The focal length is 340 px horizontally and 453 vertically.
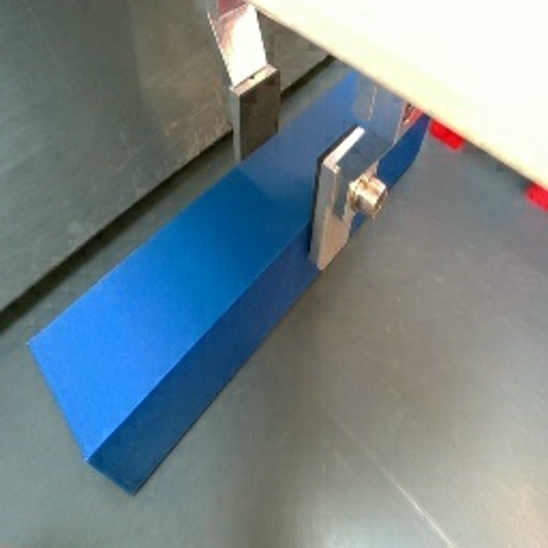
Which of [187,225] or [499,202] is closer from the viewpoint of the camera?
[187,225]

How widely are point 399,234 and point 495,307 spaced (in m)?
0.051

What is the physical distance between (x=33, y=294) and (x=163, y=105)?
0.094 m

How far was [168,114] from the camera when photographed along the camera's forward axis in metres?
0.177

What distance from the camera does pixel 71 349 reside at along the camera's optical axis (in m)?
0.117

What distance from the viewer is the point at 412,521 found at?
0.116m

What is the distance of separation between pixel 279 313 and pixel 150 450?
6.8 cm

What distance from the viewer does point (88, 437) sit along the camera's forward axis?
10.4cm

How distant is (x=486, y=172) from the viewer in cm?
19.9

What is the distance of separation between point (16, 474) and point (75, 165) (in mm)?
98

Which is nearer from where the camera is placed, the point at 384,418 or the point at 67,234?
the point at 384,418

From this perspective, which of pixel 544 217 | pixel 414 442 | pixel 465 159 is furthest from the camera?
pixel 465 159

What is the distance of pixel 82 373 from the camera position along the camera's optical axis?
114 millimetres

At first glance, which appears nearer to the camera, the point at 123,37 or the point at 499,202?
the point at 123,37

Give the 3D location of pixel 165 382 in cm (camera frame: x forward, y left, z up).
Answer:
(11.6, 3.5, -2.8)

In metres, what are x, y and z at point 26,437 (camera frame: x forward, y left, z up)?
(0.127, 0.092, -0.046)

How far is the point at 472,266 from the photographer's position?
6.56 inches

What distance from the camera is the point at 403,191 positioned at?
191 mm

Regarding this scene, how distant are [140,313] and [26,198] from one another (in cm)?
7.0

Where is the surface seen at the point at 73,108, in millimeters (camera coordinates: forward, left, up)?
(153, 89, 58)

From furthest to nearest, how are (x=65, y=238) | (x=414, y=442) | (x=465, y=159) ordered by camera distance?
1. (x=465, y=159)
2. (x=65, y=238)
3. (x=414, y=442)

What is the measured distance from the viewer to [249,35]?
0.147 meters

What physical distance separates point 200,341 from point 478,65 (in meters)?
0.101
